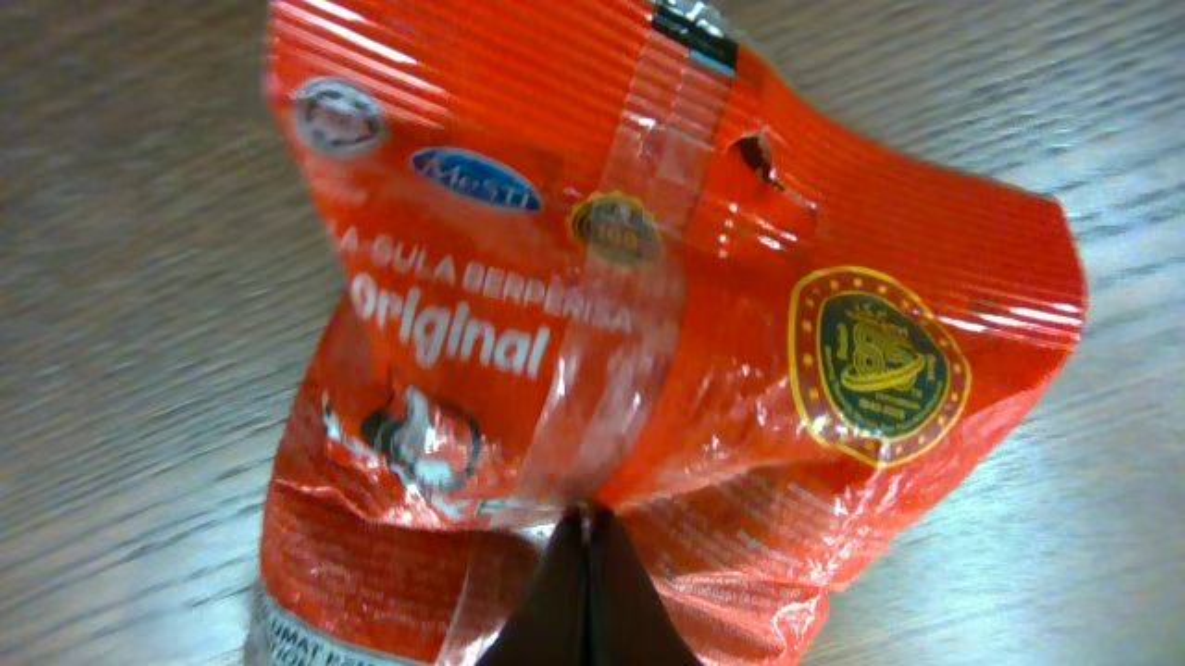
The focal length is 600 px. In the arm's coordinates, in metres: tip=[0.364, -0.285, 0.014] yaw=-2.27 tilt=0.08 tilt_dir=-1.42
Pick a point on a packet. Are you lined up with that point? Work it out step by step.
Packet: at (743, 317)
Where the gripper would land: (583, 463)
Offset right in the picture ≈ 0.022 m
Offset up in the picture ≈ 0.036 m
Picture right, in the arm's axes = (cos(yaw), sin(yaw)) = (cos(-2.27), sin(-2.27)) = (-0.644, -0.765)
Picture up, in the arm's axes = (-sin(yaw), cos(yaw)) = (0.765, -0.644)
Move = offset right × picture right + offset up × picture up = 0.022 × (-0.644, -0.765) + 0.036 × (0.765, -0.644) = (0.013, -0.040) m
New position = tip + move = (0.364, -0.285) + (0.013, -0.040) = (0.377, -0.325) m
Length of the move = √(0.013² + (-0.040)²) = 0.042 m
Lined up (within 0.02 m)? 0.042 ≥ 0.02, so no
